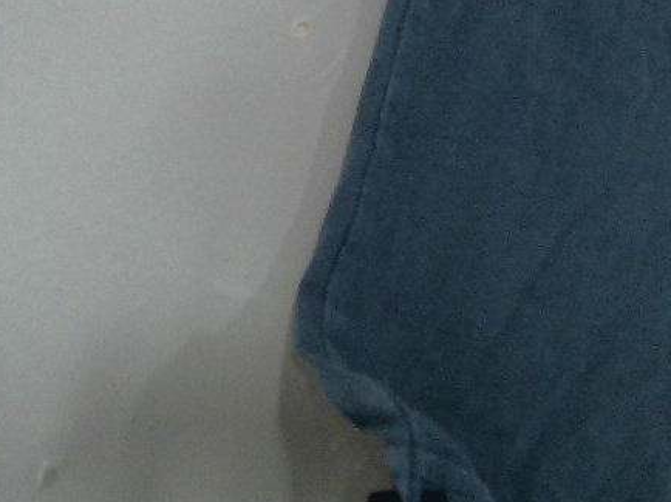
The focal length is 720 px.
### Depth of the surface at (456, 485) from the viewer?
Approx. 0.16 m.

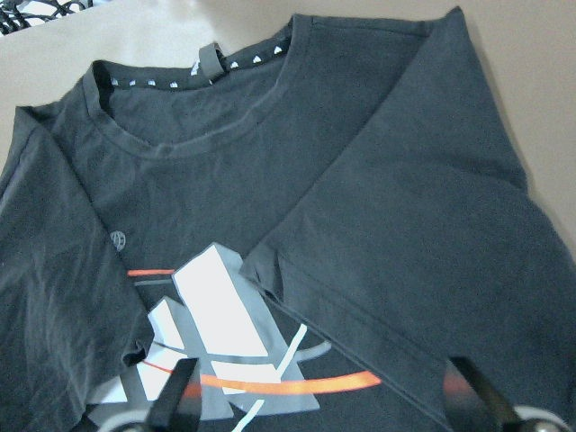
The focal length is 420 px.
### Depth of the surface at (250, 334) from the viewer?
Approx. 0.26 m.

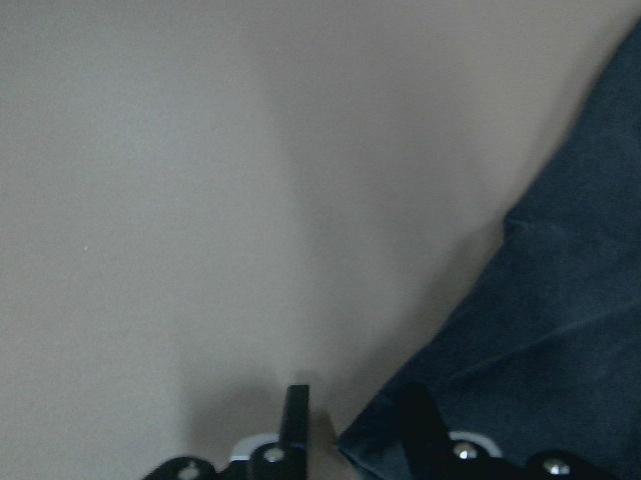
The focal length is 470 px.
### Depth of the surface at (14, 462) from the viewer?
Approx. 0.17 m.

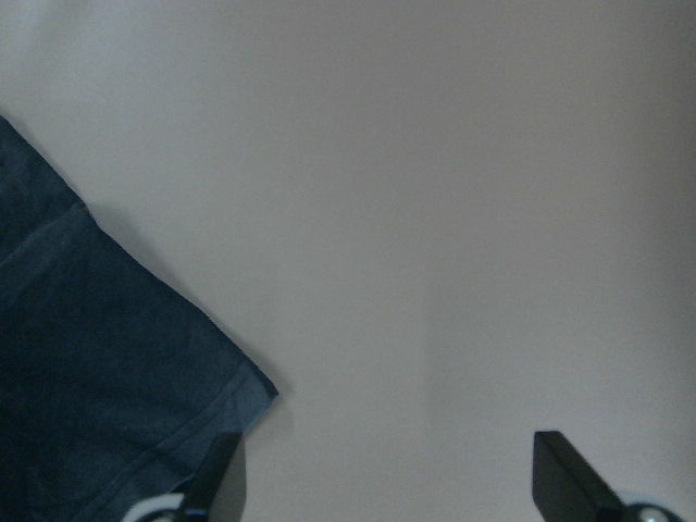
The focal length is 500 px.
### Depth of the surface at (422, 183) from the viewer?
Approx. 0.33 m.

